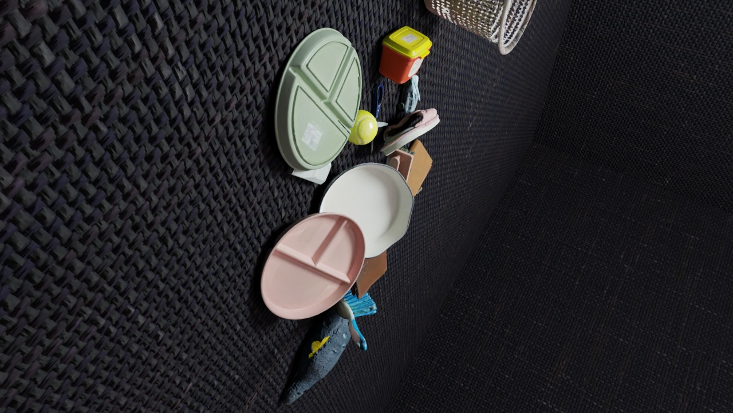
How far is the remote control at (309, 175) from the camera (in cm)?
91.4
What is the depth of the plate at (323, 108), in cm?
83.9
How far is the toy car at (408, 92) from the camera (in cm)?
117.9
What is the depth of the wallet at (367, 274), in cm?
116.2
